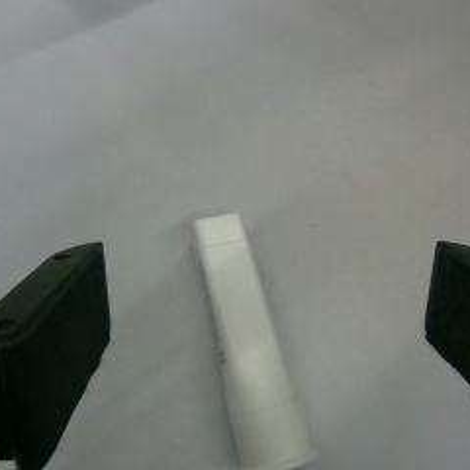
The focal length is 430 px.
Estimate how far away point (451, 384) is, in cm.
17.1
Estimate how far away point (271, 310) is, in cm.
17.2
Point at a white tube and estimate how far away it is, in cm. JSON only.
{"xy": [273, 445], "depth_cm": 13.2}
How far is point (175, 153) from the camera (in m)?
0.19
